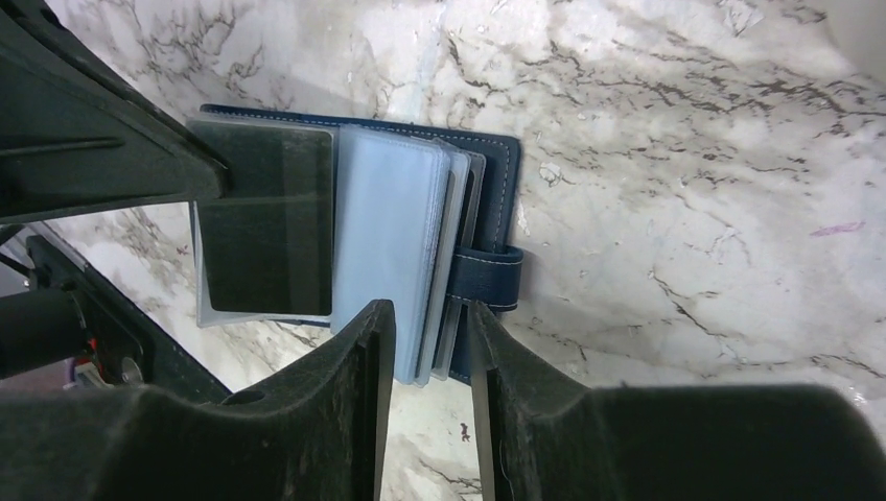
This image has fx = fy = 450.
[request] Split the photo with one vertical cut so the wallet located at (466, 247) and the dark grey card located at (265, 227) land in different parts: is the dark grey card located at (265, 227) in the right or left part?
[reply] Left.
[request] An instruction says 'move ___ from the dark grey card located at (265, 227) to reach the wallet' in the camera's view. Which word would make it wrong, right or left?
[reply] Left.
